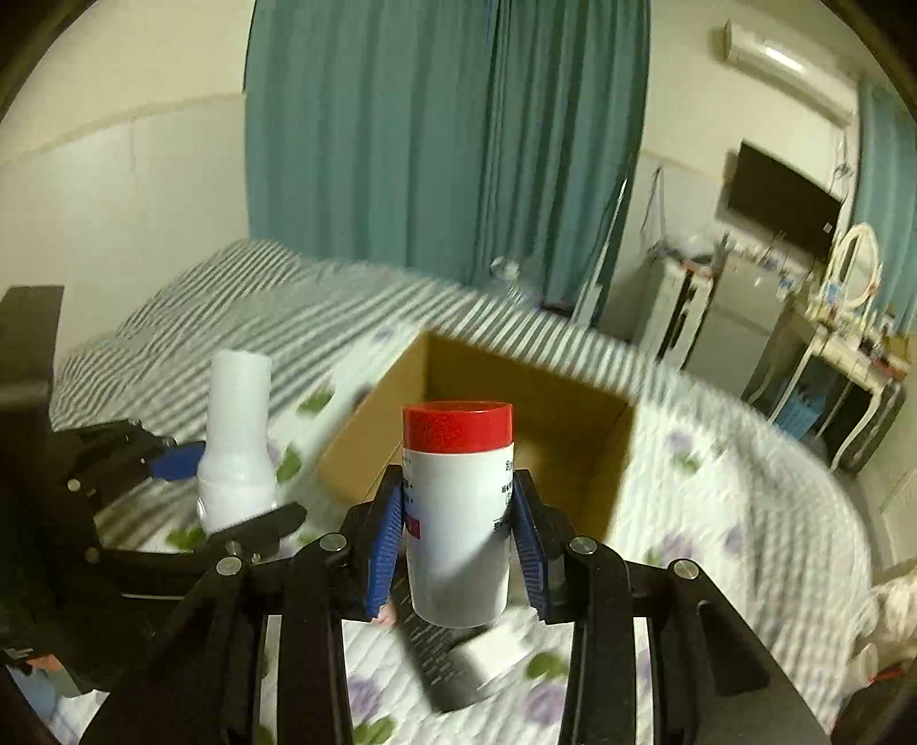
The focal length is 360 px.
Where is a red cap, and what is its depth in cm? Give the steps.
Location: (434, 425)
Edges: (403, 428), (512, 426)
Apparent span = sqrt((512 - 403)**2 + (428 - 426)**2) = 109 px
Actual span ~ 3.3 cm
Distance = focal length * actual span / apparent span = 360 * 3.3 / 109 = 10.9 cm
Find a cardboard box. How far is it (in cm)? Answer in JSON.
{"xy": [571, 430], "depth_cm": 37.5}
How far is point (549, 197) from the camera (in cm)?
191.0
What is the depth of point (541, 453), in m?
0.39
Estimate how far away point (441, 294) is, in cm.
62.6
